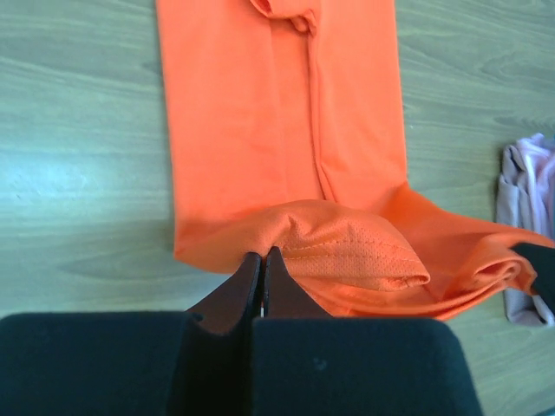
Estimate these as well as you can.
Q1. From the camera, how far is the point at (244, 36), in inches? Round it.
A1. 11

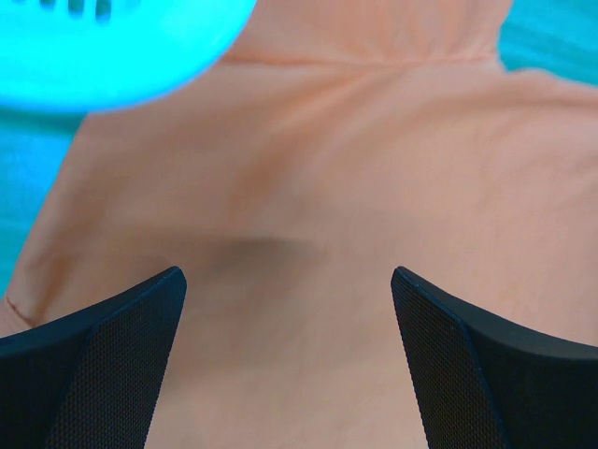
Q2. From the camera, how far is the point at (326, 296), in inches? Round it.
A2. 8

